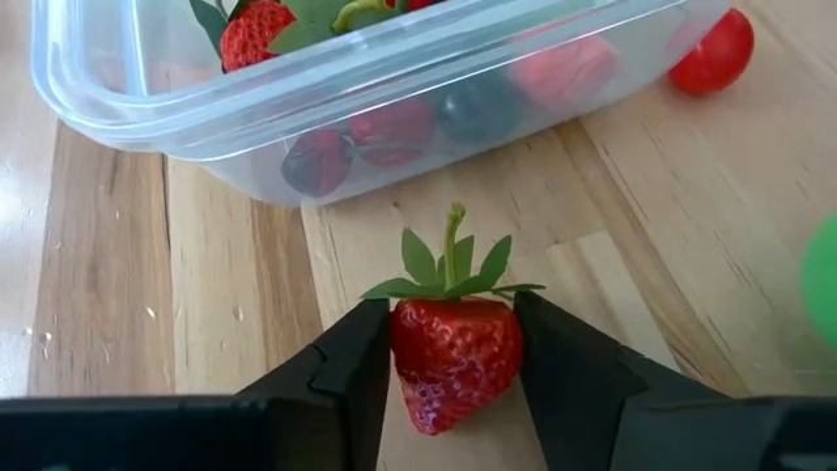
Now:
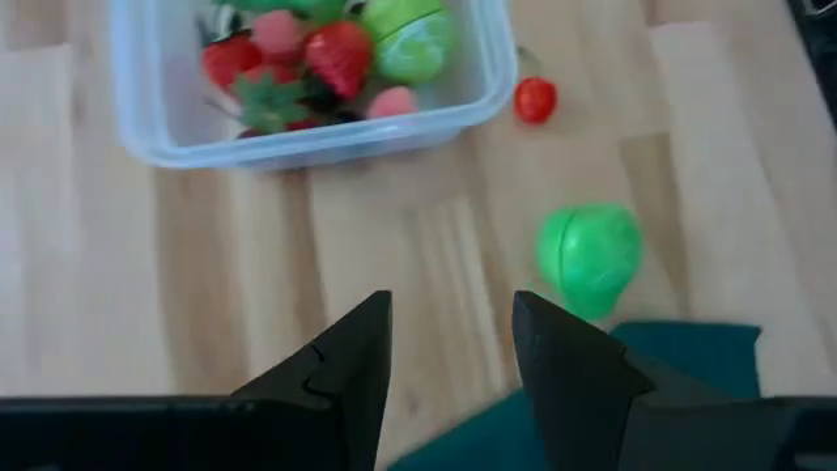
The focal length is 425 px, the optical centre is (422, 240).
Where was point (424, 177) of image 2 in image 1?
[514, 205]
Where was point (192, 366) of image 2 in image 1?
out of view
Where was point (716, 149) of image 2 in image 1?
out of view
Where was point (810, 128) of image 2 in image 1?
out of view
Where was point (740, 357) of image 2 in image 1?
out of view
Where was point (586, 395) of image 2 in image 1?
on the gripper
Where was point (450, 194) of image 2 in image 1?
[570, 227]
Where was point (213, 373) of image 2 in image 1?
out of view
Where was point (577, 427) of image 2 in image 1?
on the gripper
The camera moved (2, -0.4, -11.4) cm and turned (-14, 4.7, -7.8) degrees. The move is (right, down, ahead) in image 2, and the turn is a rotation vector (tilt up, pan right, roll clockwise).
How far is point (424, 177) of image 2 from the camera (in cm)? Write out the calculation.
In image 1: (514, 205)
Lens distortion: small
Without the rotation = (514, 205) rotated by (14, -4.7, 7.8) degrees = (493, 109)
Disparity in x = 493 − 424 = 69 px
Pixels from centre = 493 − 422 = 71 px
Depth = (focal length × move right − pixels from centre × move ahead) / disparity = (425 × 2 − 71 × (-11.4)) / 69 = (850 − (-809.4)) / 69 = 1659.4 / 69 = 24.0 cm
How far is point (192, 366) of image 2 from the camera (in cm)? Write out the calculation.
In image 1: out of view, so can't triangulate
Depth ≈ 22.3 cm
